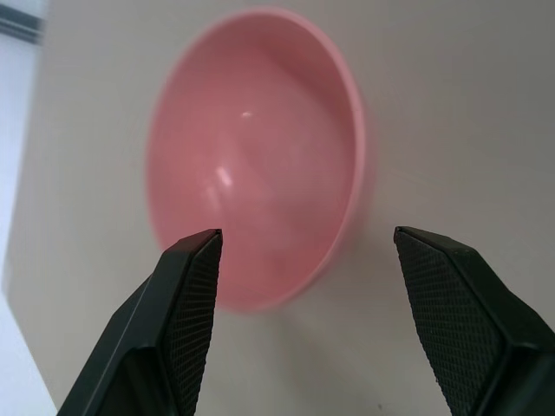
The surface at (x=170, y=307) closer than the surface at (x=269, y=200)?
Yes
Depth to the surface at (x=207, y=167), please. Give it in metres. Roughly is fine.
Roughly 0.21m
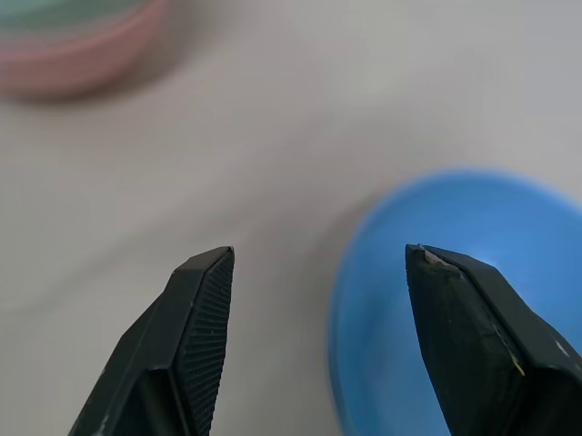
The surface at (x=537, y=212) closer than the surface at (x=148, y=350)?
No
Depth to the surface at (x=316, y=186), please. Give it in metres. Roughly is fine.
Roughly 0.20m
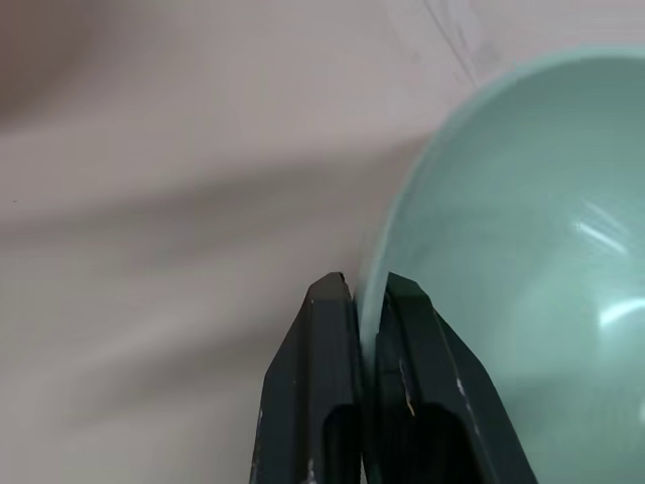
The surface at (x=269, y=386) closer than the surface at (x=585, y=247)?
Yes
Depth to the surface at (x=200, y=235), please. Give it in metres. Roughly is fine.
Roughly 0.12m
